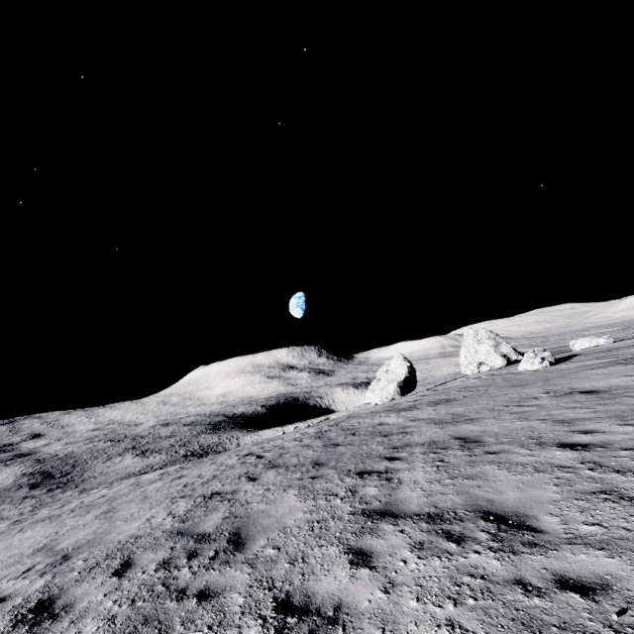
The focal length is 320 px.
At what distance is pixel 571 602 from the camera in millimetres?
2713

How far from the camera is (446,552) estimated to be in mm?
3785

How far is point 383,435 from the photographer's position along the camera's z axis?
37.0ft

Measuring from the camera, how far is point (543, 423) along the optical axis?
8094mm

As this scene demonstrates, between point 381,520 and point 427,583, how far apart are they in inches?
63.9

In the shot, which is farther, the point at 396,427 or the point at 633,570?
the point at 396,427

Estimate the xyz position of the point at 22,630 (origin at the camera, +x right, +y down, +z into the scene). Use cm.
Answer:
(-390, 415, 419)

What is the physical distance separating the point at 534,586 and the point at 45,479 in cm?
8917

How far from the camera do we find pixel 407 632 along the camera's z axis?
9.26ft

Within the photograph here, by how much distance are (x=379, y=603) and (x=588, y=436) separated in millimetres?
5829

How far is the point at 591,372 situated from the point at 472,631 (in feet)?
50.1

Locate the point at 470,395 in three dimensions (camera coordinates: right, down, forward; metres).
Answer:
(7.43, 3.82, 15.38)

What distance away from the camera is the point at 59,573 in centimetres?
573

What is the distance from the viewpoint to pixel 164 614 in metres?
3.84

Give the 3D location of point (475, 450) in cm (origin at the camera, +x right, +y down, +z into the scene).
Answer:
(358, 300, 714)

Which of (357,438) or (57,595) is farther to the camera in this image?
(357,438)

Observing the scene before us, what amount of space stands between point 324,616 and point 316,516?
245cm

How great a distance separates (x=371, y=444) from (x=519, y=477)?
548cm

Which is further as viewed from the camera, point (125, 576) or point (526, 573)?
point (125, 576)

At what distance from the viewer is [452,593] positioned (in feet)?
10.3

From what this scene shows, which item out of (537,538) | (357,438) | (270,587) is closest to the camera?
(537,538)

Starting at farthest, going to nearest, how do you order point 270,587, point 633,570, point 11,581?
point 11,581 → point 270,587 → point 633,570

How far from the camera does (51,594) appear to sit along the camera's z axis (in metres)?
4.96
